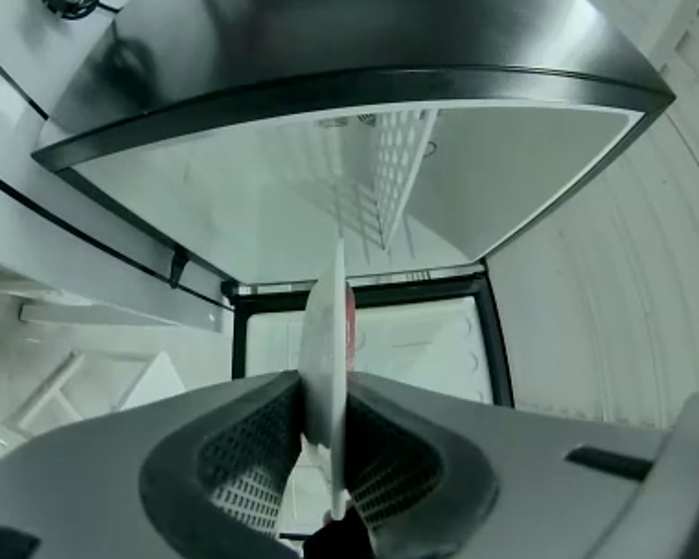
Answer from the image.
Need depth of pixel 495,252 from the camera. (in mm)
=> 479 mm
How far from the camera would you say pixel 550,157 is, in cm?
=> 24.6 cm
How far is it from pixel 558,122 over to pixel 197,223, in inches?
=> 16.2 in
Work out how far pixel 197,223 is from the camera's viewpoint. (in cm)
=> 30.8 cm
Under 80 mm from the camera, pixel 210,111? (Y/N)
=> N
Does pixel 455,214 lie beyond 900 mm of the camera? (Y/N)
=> N
